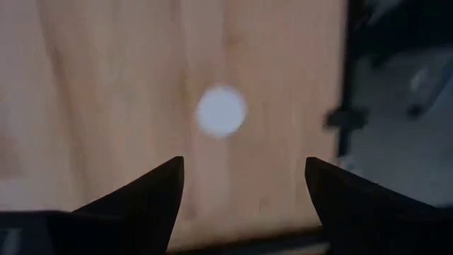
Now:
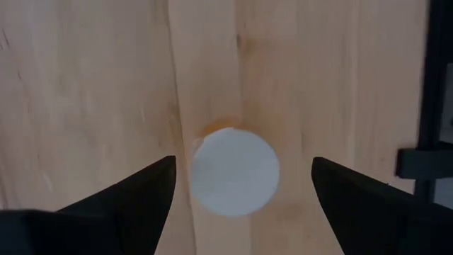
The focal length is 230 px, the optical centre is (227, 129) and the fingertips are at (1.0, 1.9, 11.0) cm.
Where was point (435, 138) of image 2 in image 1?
[352, 103]
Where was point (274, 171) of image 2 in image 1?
[242, 111]
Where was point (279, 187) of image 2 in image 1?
[246, 122]
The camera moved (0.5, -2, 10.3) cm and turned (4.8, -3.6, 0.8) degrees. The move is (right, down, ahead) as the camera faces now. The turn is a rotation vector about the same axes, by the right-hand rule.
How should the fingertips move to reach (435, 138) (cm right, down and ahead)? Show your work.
In image 1: (352, 103)
Lens distortion: small
With the camera's turn undone = (352, 103) rotated by (-4.8, 3.6, -0.8) degrees = (370, 120)
Shift in x = 370 − 435 = -65 px
Pixels from centre = 370 − 227 = 143 px
Depth = (focal length × move right − pixels from centre × move ahead) ÷ shift = (230 × 0.5 − 143 × 10.3) ÷ (-65) = (115 − 1472.9) ÷ (-65) = -1357.9 ÷ (-65) = 20.9 cm
Right of the camera ≈ 19.2 cm
Down from the camera ≈ 0.8 cm
From the fingertips = (right, down, depth) − fingertips = (19.2, 0.8, 20.9) − (1.0, 1.9, 11.0) = (18.2, -1.1, 9.9) cm
Is that point where the fingertips would close? no
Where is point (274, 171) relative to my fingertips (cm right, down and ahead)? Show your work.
In image 1: (242, 111)
Lens distortion: small
With the camera's turn undone = (242, 111) rotated by (-4.8, 3.6, -0.8) degrees = (256, 130)
Shift in y = 130 − 171 = -41 px
Pixels from centre = 130 − 129 = 1 px
Depth = (focal length × move down − pixels from centre × move ahead) ÷ shift = (230 × (-2) − 1 × 10.3) ÷ (-41) = (-460 − 10.3) ÷ (-41) = -470.3 ÷ (-41) = 11.5 cm
Right of the camera = (x − centre x) × depth ÷ focal length = (274 − 227) × 11.5 ÷ 230 = 2.4 cm
Down from the camera = (y − centre y) × depth ÷ focal length = (171 − 129) × 11.5 ÷ 230 = 2.1 cm
From the fingertips = (right, down, depth) − fingertips = (2.4, 2.1, 11.5) − (1.0, 1.9, 11.0) = (1.4, 0.2, 0.5) cm
Is that point where the fingertips would close? yes
